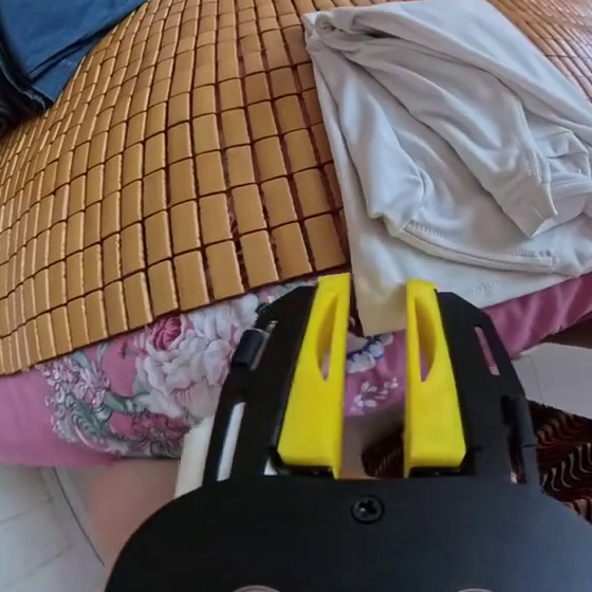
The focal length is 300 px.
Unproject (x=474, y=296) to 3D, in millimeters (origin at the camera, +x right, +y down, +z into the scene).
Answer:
(145, 2, 215)

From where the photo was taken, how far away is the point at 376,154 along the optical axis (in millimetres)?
226

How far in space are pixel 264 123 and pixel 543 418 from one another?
0.62 meters

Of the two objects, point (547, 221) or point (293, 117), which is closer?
point (547, 221)

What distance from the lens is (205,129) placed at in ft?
0.93

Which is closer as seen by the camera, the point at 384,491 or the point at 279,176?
the point at 384,491

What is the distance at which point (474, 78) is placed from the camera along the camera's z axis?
0.21m

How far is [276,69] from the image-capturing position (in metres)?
0.29

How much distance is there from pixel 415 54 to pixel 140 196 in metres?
0.31

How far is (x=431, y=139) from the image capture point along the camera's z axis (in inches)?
9.13

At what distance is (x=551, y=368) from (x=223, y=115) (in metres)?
1.13

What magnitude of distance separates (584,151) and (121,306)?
49.2cm

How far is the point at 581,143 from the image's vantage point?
0.20 metres

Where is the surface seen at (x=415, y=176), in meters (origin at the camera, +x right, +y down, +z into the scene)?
(0.095, -0.100, 0.219)

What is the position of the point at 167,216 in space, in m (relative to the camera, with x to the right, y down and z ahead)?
(-0.125, -0.072, 0.272)

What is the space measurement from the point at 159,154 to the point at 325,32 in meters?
0.21

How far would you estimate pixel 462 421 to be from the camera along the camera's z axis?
62mm

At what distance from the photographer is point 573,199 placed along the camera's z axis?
18.3 centimetres

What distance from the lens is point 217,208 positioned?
10.49 inches

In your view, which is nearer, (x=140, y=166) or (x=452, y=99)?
(x=452, y=99)

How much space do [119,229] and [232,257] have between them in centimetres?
13.6
